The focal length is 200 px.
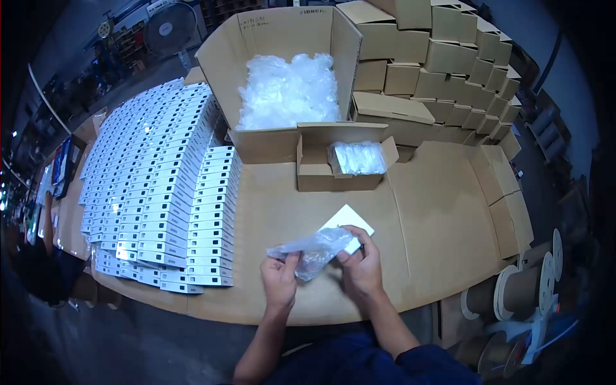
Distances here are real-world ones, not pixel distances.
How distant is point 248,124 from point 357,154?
11.92 inches

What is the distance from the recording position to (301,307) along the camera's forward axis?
0.406m

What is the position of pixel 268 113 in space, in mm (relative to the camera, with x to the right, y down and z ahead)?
(-92, -208, 488)

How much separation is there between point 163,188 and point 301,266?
341mm

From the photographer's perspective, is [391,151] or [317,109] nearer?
[391,151]

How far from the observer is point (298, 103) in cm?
53.2

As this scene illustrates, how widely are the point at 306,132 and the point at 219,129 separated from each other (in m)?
0.313

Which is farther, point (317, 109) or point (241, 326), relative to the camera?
point (317, 109)

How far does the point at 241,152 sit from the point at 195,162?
161 mm

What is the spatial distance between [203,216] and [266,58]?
50.7cm

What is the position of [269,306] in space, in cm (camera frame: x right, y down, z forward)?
(-6.1, 20.4, 31.0)

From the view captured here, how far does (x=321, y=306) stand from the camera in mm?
406

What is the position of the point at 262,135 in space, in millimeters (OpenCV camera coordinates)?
(-124, -173, 575)

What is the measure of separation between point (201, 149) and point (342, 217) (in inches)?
16.31

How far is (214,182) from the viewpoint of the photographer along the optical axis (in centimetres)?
46.8

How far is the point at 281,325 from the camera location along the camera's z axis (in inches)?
12.46

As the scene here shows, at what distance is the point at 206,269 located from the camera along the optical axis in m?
0.373

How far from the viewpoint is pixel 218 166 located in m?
0.487

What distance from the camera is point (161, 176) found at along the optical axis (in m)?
0.382

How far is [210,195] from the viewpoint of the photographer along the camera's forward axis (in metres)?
0.455
